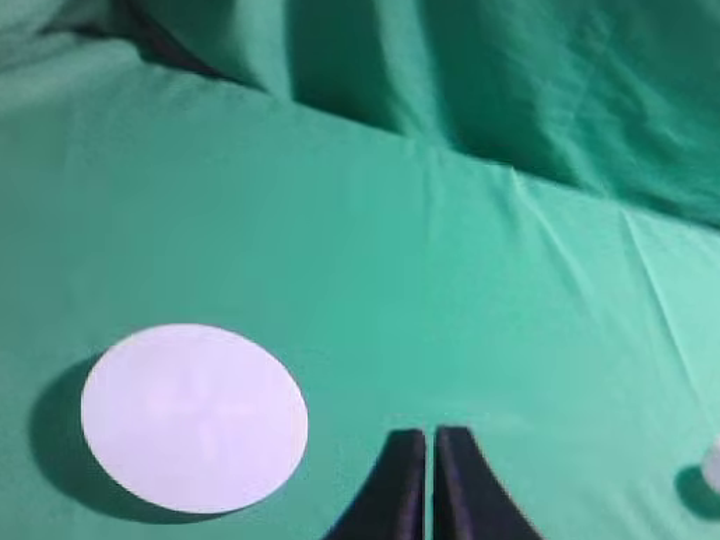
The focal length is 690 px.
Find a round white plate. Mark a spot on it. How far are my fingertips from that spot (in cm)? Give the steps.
Where the fingertips would meet: at (435, 480), depth ≈ 12.0 cm
Round white plate: at (195, 416), depth ≈ 36.7 cm
Ahead = object depth − fingertip depth = 36.7 − 12.0 = 24.7 cm
Right of the fingertips ≈ -12.3 cm
Down from the fingertips ≈ 3.1 cm
Total distance = √(ahead² + right² + down²) = √(24.7² + (-12.3)² + 3.1²) = 27.8 cm
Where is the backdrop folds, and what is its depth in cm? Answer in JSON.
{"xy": [562, 86], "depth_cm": 69.9}
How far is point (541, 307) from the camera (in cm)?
55.8
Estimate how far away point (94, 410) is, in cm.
34.5
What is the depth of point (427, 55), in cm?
68.1
